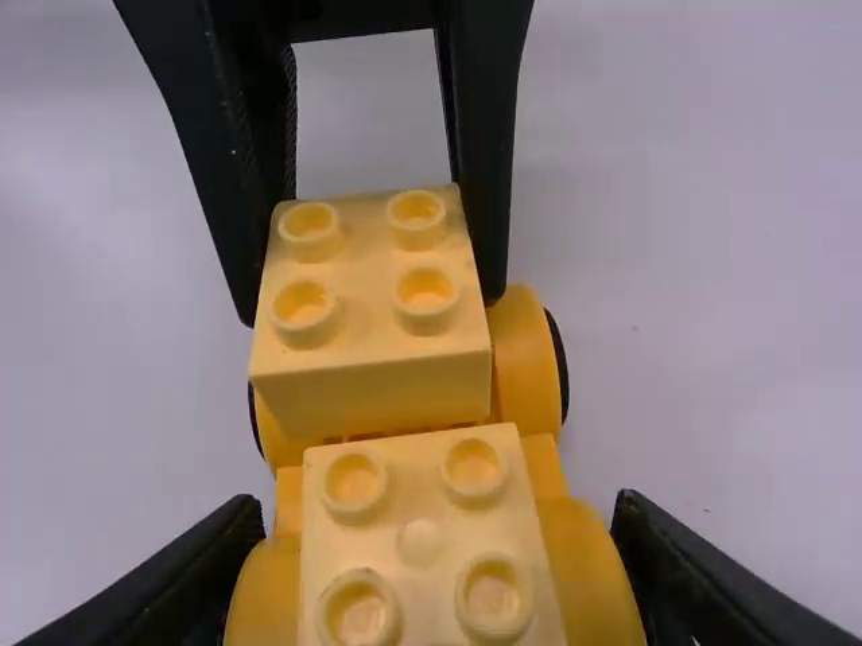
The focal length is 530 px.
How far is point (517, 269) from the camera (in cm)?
15.2
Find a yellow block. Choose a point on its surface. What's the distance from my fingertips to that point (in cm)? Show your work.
Where the fingertips would meet: pixel (436, 522), depth ≈ 9.5 cm
Yellow block: pixel (372, 342), depth ≈ 7.2 cm
Forward = object depth − fingertip depth = 7.2 − 9.5 = -2.3 cm
Right of the fingertips ≈ -0.9 cm
Down from the fingertips ≈ -3.3 cm
Straight-line distance = √(forward² + right² + down²) = √((-2.3)² + (-0.9)² + (-3.3)²) = 4.1 cm
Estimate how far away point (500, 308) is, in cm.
10.2
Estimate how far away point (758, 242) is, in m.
0.15
